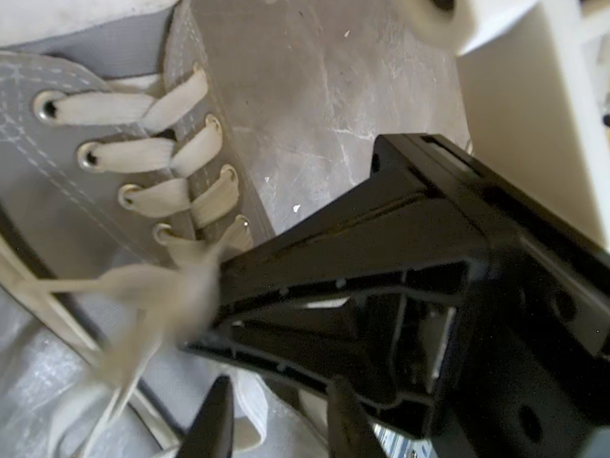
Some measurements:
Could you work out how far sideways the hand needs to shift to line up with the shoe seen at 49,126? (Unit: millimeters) Approximately 58 mm left.
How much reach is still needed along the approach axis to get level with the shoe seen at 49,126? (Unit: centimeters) Looks like 3.4 cm.
